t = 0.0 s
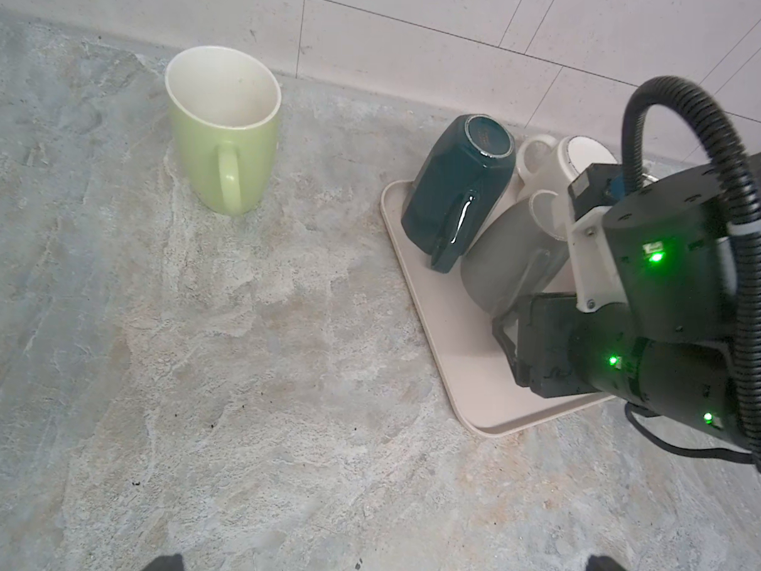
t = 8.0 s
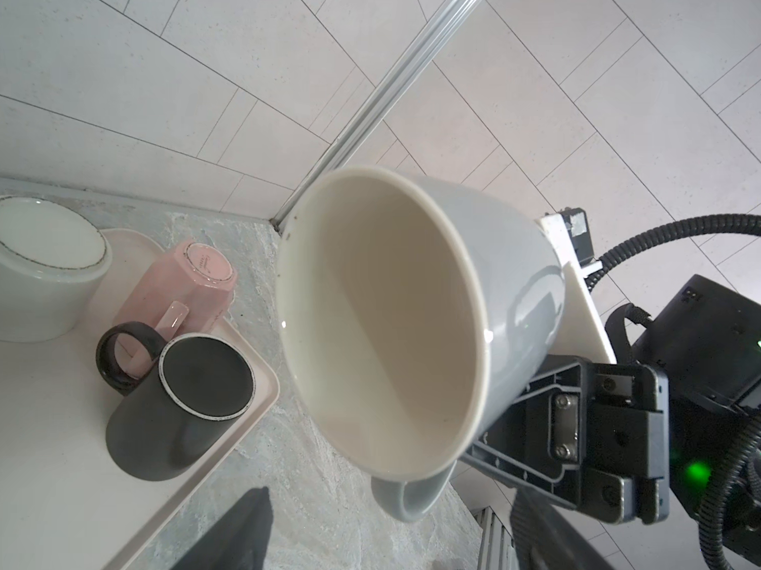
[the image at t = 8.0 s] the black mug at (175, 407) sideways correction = 158 mm to the left
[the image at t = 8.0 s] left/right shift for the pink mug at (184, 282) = 188 mm to the left
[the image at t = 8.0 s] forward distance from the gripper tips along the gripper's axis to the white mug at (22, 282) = 160 mm
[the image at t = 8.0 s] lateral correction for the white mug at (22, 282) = 264 mm to the left
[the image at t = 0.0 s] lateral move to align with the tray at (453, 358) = 62 mm to the right
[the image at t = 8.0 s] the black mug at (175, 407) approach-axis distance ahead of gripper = 125 mm
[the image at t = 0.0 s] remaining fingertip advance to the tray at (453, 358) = 279 mm
